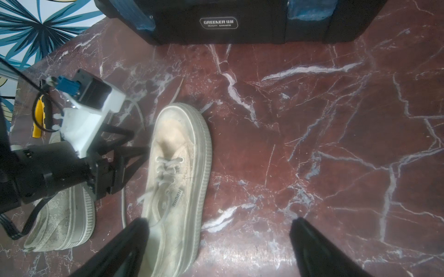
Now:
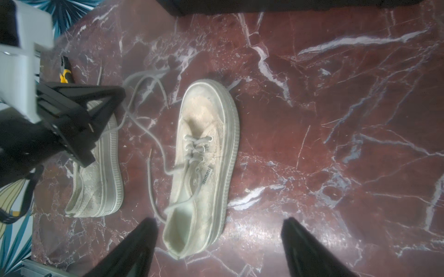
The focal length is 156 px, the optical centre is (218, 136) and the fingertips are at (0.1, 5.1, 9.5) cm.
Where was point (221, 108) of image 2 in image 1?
[191, 130]
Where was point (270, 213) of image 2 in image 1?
[243, 233]
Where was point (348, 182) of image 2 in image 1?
[311, 198]
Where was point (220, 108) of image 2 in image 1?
[190, 130]
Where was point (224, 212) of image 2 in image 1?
[198, 235]
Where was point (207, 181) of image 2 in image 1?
[177, 203]
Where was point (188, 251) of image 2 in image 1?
out of view
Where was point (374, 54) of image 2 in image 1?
[324, 81]
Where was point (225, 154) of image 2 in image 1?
[196, 175]
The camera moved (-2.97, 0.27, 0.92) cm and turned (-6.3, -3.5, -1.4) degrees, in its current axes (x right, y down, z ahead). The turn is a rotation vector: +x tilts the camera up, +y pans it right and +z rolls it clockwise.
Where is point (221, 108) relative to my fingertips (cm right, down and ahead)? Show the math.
Match in image 1: (191, 130)
Lens distortion: small
Without the rotation = (191, 130) rotated by (6.3, 3.5, 1.4) degrees = (201, 112)
Disparity in x = 201 − 221 = -20 px
Pixels from centre = 201 − 218 = -17 px
Depth = (focal length × move right − pixels from centre × move ahead) / disparity = (156 × (-2.97) − (-17) × 0.92) / (-20) = (-463.32 − (-15.64)) / (-20) = -447.68 / (-20) = 22.4 cm
Right of the camera ≈ 0.5 cm
Down from the camera ≈ -3.8 cm
From the fingertips = (right, down, depth) − fingertips = (0.5, -3.8, 22.4) − (0.1, 5.1, 9.5) = (0.4, -8.9, 12.9) cm
Between the fingers? no
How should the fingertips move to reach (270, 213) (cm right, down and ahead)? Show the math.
Match in image 1: (243, 233)
Lens distortion: small
Without the rotation = (243, 233) rotated by (6.3, 3.5, 1.4) degrees = (249, 212)
Disparity in x = 249 − 270 = -21 px
Pixels from centre = 249 − 218 = 31 px
Depth = (focal length × move right − pixels from centre × move ahead) / disparity = (156 × (-2.97) − 31 × 0.92) / (-21) = (-463.32 − 28.52) / (-21) = -491.84 / (-21) = 23.4 cm
Right of the camera ≈ 7.9 cm
Down from the camera ≈ 10.8 cm
From the fingertips = (right, down, depth) − fingertips = (7.9, 10.8, 23.4) − (0.1, 5.1, 9.5) = (7.8, 5.7, 13.9) cm
Between the fingers? no
